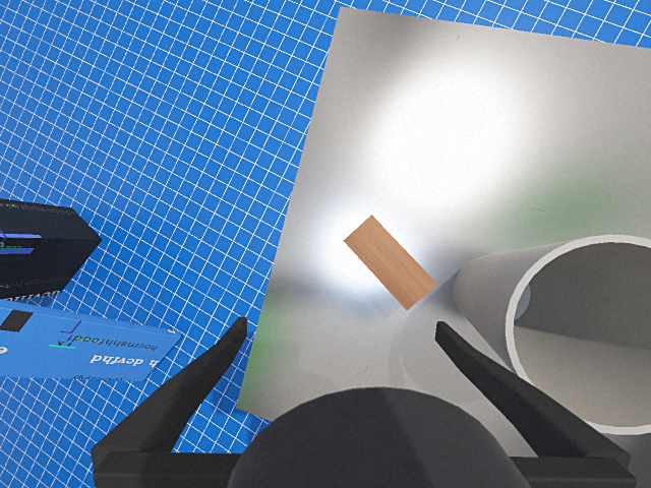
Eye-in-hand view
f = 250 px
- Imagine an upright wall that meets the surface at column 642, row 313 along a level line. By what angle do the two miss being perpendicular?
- 82°
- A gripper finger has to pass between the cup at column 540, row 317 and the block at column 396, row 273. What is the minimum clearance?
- 1.7 centimeters
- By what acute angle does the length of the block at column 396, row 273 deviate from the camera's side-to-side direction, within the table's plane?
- 48°
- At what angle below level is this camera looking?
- 82°
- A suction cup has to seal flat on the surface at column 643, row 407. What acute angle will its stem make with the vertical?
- 83°
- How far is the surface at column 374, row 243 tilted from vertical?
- 90°
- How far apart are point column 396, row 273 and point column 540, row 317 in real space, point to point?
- 10.3 centimeters
